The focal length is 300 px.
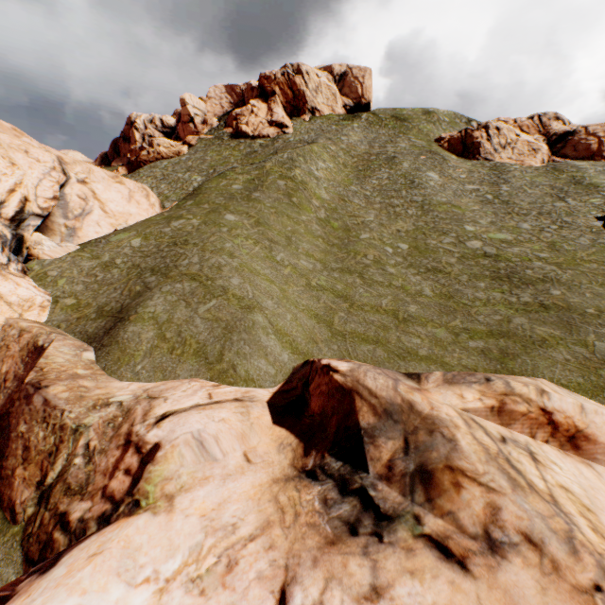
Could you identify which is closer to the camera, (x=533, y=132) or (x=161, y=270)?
(x=161, y=270)

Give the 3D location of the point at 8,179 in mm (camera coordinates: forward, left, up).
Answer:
(17531, 17011, 7149)

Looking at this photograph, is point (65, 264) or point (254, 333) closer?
point (254, 333)

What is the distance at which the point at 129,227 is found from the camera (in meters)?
24.1

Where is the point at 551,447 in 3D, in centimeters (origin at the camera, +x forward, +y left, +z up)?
(965, -794, -463)

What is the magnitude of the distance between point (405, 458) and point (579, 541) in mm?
3510

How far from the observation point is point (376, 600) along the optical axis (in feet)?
18.5

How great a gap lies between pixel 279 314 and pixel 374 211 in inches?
817

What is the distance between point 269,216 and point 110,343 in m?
16.3

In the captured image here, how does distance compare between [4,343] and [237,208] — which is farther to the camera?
[237,208]

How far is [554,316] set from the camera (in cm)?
1677

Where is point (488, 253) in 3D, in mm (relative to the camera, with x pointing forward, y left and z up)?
(23609, -14498, 3800)

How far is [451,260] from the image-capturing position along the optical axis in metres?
23.5

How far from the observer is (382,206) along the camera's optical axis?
3262 centimetres

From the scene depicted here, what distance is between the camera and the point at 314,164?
1485 inches

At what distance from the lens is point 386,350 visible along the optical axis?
15492mm

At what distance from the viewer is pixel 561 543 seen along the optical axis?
234 inches

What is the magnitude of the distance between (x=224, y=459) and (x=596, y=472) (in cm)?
1128

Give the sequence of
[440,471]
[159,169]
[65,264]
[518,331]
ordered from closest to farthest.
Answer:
[440,471], [518,331], [65,264], [159,169]

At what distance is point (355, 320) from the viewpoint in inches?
691

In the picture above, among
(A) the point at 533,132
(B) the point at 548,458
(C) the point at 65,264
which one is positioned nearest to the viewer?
(B) the point at 548,458

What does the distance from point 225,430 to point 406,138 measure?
6141cm

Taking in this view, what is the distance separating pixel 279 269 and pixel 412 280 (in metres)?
9.55
